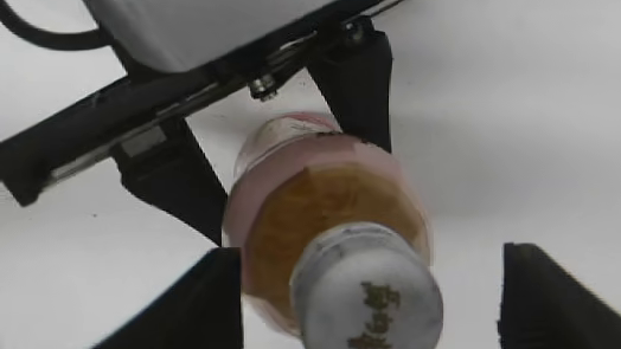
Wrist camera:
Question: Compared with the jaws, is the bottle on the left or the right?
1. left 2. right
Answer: 1. left

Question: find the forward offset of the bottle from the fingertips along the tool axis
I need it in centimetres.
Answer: 3 cm

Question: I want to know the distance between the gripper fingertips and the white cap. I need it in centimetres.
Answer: 1 cm

